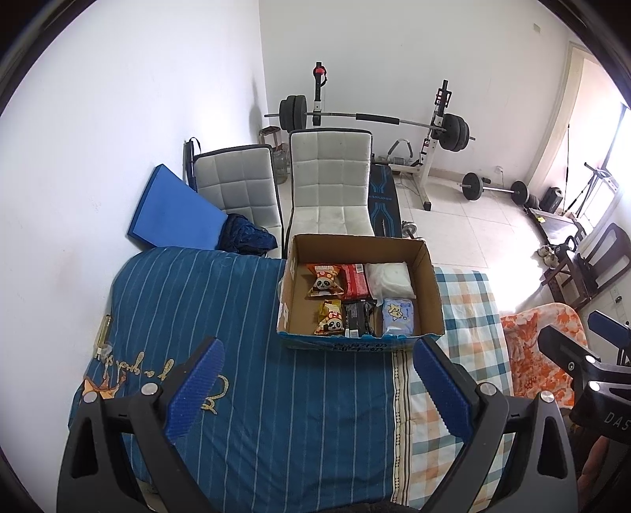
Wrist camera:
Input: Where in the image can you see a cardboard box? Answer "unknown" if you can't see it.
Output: (347, 347)
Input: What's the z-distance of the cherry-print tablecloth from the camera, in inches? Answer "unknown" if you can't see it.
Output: unknown
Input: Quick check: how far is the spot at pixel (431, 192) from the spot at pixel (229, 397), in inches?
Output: 93.5 inches
